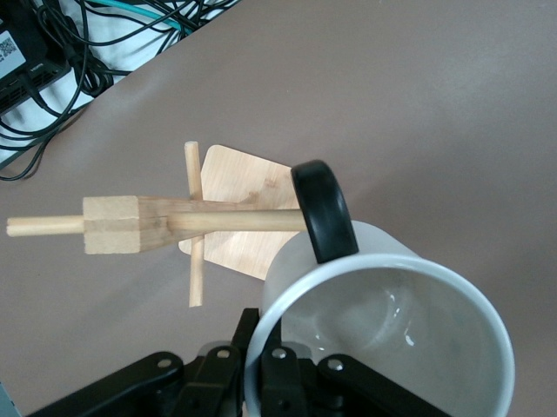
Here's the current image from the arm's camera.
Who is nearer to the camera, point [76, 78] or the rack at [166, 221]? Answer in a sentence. Comparing how far point [76, 78] and the rack at [166, 221] are from the camera, the nearer is the rack at [166, 221].
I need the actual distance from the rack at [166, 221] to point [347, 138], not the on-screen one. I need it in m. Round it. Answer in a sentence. Measured in 3D, the distance from the rack at [166, 221] to point [347, 138] is 0.35 meters.
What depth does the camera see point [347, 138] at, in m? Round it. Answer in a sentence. In this image, the depth of point [347, 138] is roughly 0.47 meters.
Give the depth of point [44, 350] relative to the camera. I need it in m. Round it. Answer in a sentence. The estimated depth of point [44, 350] from the camera is 0.51 meters.
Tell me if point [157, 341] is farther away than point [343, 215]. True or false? True.
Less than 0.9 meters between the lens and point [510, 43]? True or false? True.
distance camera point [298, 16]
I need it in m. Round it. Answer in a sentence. The z-distance from the camera to point [298, 16] is 0.47 meters.
